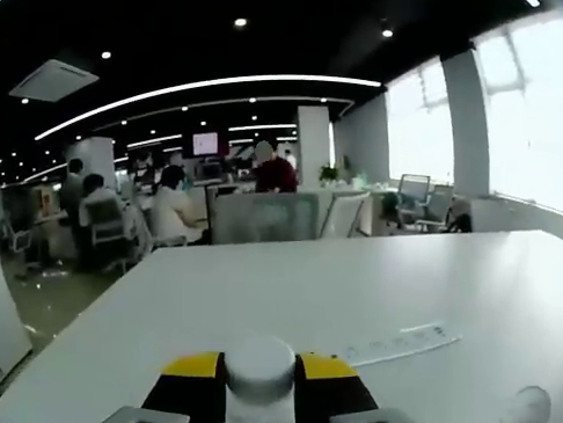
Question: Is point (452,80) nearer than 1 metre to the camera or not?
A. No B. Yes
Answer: A. No

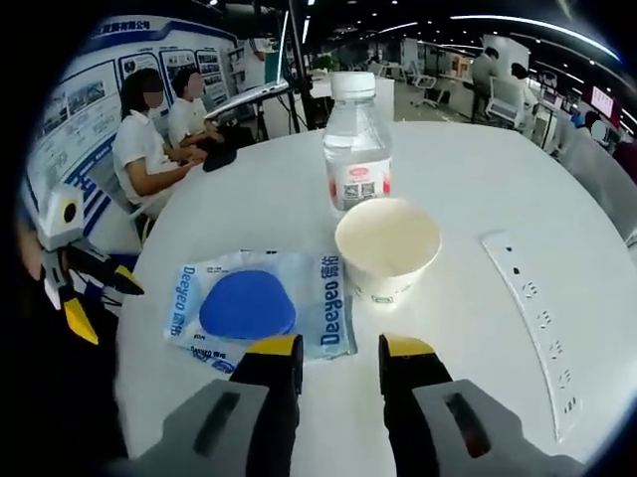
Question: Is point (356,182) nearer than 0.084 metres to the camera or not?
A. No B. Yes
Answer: A. No

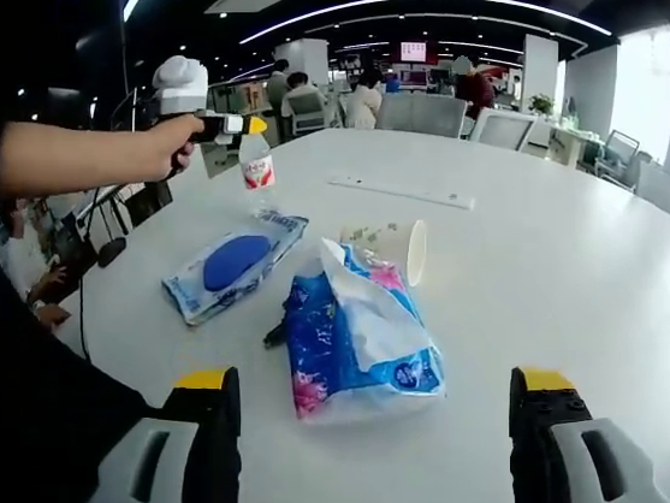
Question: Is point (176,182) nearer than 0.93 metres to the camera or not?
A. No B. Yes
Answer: A. No

